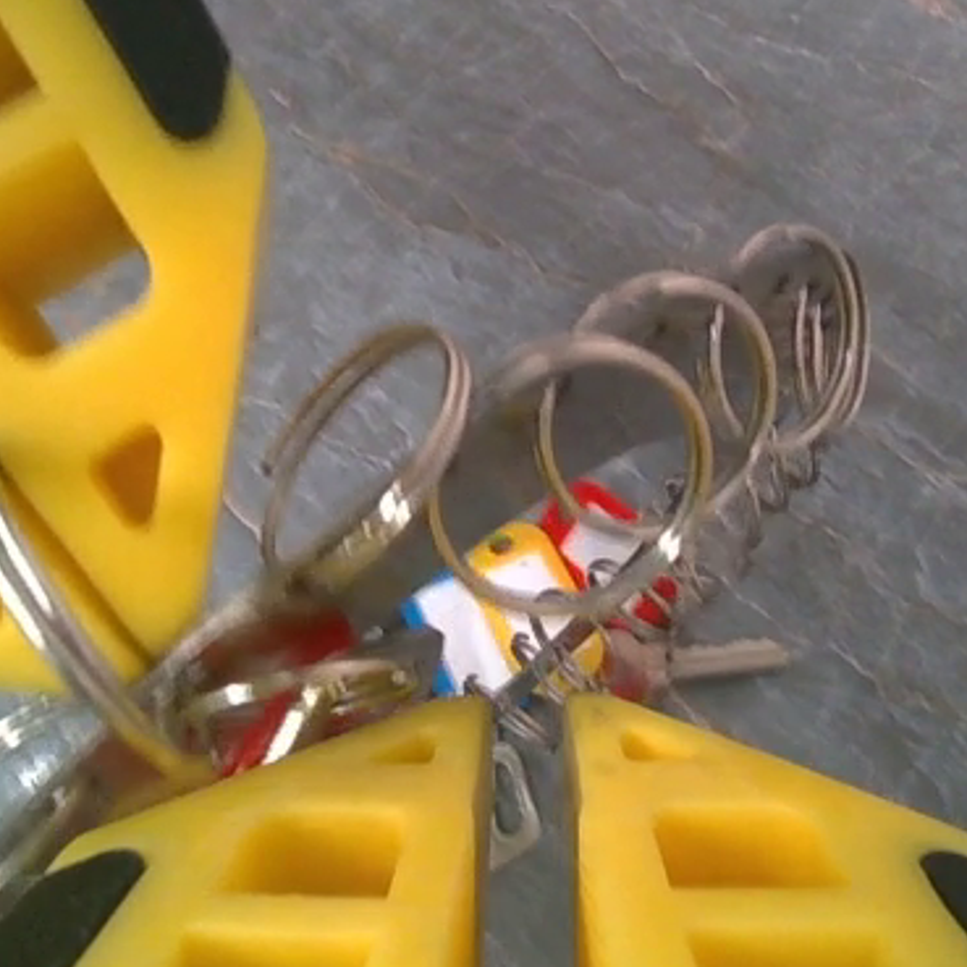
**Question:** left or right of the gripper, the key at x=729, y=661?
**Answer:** right

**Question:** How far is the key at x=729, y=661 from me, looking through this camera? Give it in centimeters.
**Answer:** ~23.2 centimeters

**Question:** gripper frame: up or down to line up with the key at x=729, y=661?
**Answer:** down

